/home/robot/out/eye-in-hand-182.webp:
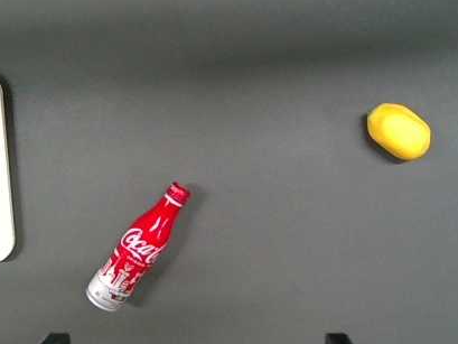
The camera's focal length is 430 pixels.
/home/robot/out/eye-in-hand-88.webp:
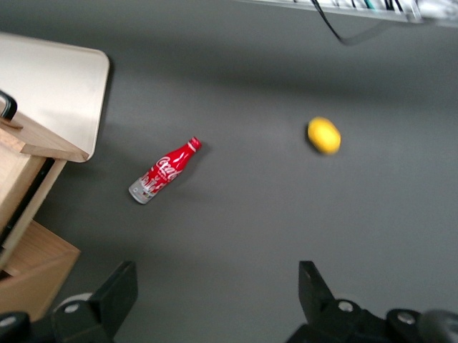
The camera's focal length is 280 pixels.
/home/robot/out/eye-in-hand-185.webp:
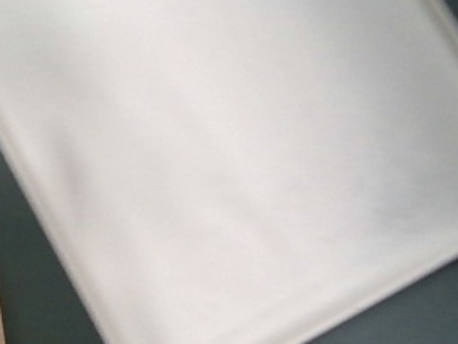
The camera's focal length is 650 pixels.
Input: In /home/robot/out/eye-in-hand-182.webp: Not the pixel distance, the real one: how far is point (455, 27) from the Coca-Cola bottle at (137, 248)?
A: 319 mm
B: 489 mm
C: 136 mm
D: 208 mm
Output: B
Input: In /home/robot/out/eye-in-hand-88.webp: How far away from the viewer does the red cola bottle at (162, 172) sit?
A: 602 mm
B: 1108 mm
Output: A
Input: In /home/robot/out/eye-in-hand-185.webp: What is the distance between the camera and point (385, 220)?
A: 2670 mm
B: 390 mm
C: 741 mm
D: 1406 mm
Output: B
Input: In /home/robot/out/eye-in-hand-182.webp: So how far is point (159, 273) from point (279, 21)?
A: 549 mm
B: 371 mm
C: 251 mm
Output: B
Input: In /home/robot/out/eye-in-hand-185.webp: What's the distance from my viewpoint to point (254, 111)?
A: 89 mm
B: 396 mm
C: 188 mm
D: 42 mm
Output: B
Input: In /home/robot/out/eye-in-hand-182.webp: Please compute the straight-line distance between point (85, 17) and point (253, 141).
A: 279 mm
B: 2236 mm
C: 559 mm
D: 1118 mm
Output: A
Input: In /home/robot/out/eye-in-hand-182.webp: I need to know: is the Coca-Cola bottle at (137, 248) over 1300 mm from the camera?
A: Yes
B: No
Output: B
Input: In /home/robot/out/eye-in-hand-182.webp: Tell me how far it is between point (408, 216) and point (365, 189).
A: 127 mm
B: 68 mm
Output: B
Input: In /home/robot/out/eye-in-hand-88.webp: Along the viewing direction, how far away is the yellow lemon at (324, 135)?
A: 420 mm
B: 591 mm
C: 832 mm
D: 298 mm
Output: B
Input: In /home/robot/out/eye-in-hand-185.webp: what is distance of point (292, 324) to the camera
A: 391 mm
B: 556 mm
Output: A
